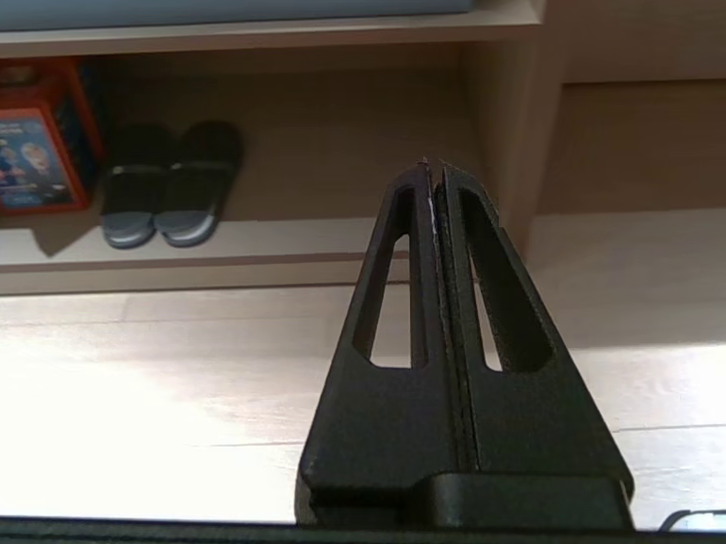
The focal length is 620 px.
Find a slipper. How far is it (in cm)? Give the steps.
Position in the image: (204, 173)
Edge pixels: (169, 174), (227, 193)
Span in pixels = √((227 - 169)² + (193 - 174)²) = 61 px
Physical span ≈ 10.0 cm
Depth = focal length × physical span / span in pixels = 620 × 10.0 / 61 = 101.6 cm
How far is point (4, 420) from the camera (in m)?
0.81
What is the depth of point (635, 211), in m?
1.04
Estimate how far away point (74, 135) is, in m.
0.94
